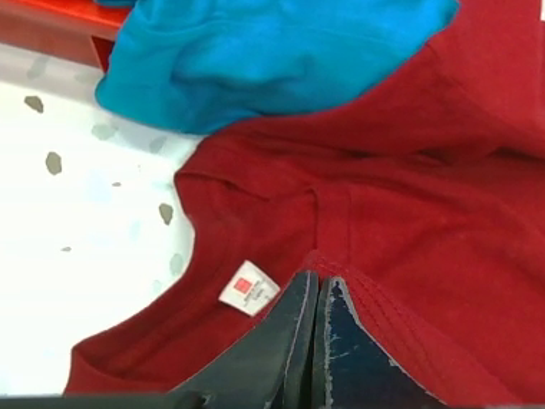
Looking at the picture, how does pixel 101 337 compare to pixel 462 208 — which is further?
pixel 462 208

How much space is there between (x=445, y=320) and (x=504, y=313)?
0.116 feet

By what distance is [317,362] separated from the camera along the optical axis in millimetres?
90

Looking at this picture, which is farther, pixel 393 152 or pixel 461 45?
pixel 393 152

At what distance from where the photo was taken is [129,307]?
0.965ft

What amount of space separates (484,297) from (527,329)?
3.0 centimetres

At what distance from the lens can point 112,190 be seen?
0.314 meters

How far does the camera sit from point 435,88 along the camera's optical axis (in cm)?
24.7

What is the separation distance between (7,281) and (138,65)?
5.14 inches

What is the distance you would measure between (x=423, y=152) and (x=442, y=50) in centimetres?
7.6

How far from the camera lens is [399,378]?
3.15 inches

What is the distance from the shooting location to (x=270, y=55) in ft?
0.817

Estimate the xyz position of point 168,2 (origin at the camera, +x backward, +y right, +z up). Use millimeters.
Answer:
(-231, -41, 81)

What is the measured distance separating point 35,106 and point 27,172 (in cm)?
3.9

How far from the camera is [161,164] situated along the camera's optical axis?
32.1 centimetres

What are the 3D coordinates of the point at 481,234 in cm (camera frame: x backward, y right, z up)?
(-30.7, 11.9, -1.7)

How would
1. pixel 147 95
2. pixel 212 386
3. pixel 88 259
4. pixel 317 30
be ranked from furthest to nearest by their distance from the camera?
pixel 88 259, pixel 147 95, pixel 317 30, pixel 212 386

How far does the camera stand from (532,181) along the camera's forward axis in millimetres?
327

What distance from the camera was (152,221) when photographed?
1.017ft

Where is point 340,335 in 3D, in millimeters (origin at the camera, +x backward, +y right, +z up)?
(-100, 12, -23)

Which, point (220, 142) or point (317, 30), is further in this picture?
point (220, 142)

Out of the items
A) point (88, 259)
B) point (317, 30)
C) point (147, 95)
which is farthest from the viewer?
point (88, 259)

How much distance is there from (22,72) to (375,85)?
8.07 inches
